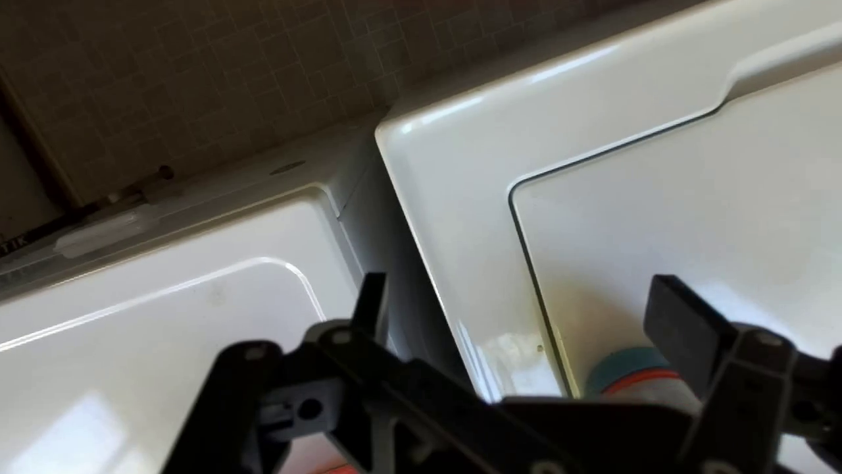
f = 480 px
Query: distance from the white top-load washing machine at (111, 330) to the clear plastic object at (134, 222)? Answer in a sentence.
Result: The white top-load washing machine at (111, 330) and the clear plastic object at (134, 222) are 21.5 cm apart.
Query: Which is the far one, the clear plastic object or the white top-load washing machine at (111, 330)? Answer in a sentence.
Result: As for the clear plastic object and the white top-load washing machine at (111, 330), the farther away is the clear plastic object.
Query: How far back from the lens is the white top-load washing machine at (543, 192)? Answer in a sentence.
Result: The white top-load washing machine at (543, 192) appears at a camera distance of 39.4 cm.
